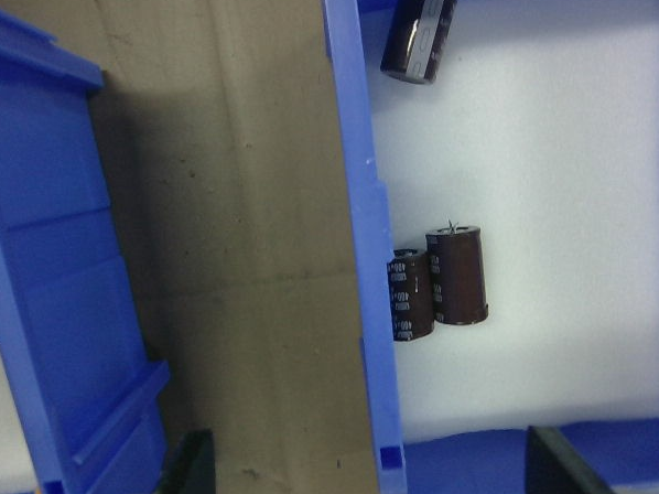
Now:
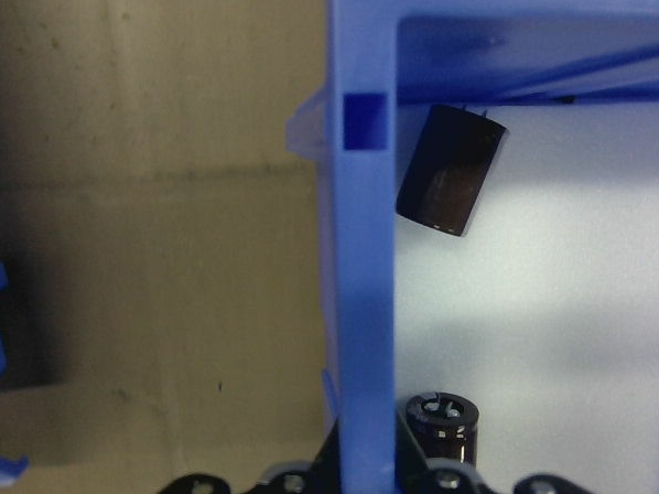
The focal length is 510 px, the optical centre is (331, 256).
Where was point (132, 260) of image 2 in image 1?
[259, 352]
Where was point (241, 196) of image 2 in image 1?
[352, 290]
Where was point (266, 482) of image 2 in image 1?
on the gripper
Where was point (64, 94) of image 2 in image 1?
[200, 215]
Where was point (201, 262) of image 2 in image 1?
[318, 351]
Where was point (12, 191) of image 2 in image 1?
[159, 298]
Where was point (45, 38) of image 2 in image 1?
[184, 170]
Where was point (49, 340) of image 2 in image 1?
[189, 425]
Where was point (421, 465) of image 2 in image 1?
on the gripper
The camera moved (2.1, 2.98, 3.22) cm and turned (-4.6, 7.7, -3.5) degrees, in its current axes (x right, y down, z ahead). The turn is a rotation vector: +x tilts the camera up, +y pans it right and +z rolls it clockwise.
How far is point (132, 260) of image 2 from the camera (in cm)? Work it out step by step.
In image 1: (259, 352)
Lens distortion: small
Without the rotation = (259, 352) rotated by (4.6, -7.7, 3.5) degrees = (184, 306)
Disparity in x = 184 − 132 = 52 px
Pixels from centre = 184 − 331 = -147 px
Depth = (focal length × move right − pixels from centre × move ahead) / disparity = (510 × 2.1 − (-147) × 3.22) / 52 = (1071 − (-473.34)) / 52 = 1544.34 / 52 = 29.7 cm
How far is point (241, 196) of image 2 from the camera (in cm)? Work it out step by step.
In image 1: (352, 290)
Lens distortion: small
Without the rotation = (352, 290) rotated by (4.6, -7.7, 3.5) degrees = (282, 248)
Disparity in y = 248 − 196 = 52 px
Pixels from centre = 248 − 256 = -8 px
Depth = (focal length × move down − pixels from centre × move ahead) / disparity = (510 × 2.98 − (-8) × 3.22) / 52 = (1519.8 − (-25.76)) / 52 = 1545.56 / 52 = 29.7 cm
